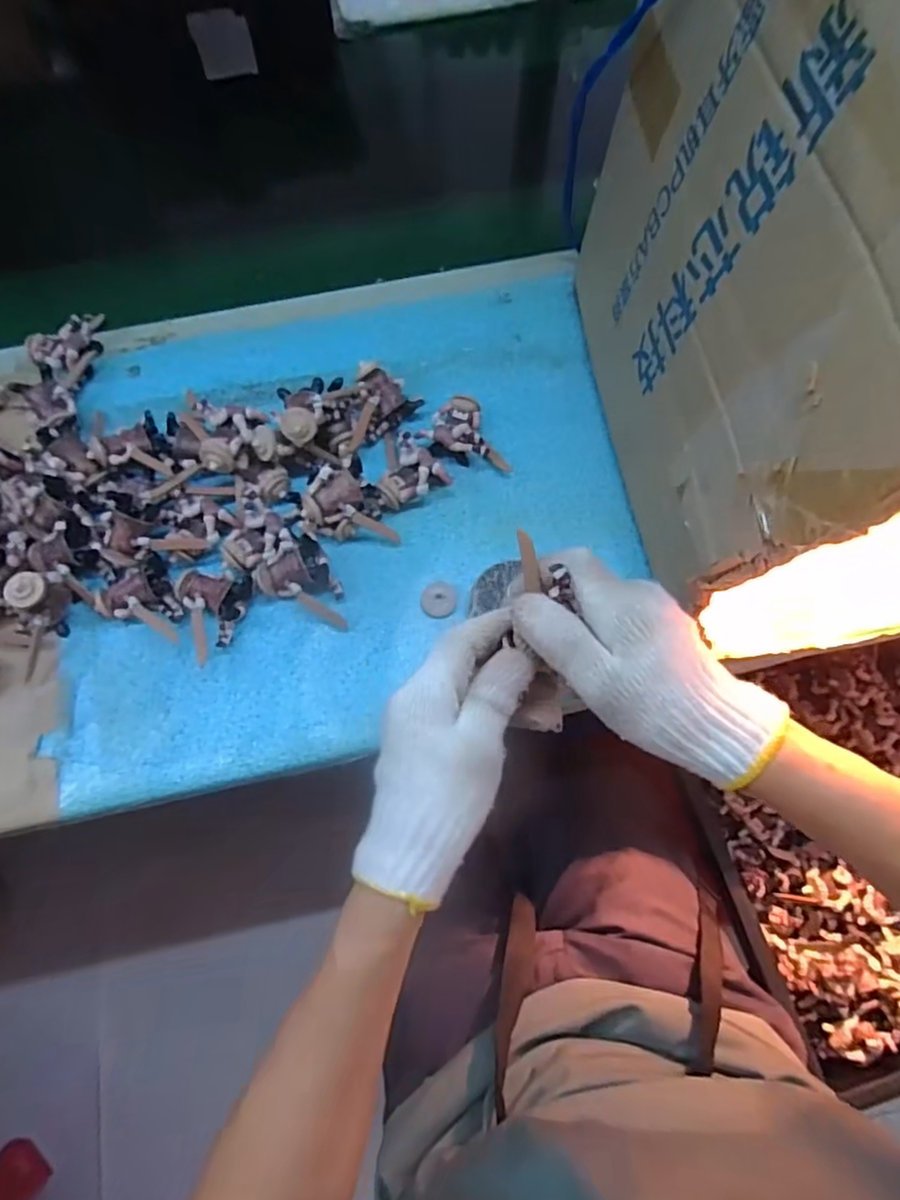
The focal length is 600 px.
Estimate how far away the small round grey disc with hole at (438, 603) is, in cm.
48.6
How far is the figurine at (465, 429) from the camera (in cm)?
52.3
